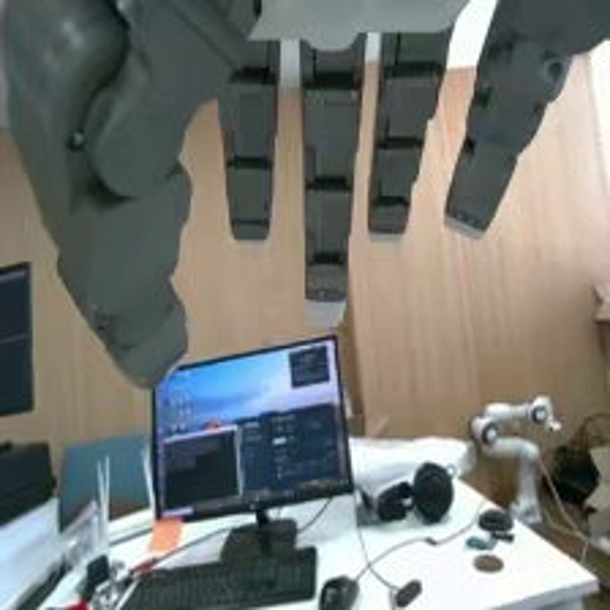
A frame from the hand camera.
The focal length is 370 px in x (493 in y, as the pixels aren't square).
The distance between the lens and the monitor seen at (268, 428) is 102.5cm.
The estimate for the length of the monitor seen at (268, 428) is 53.1cm.
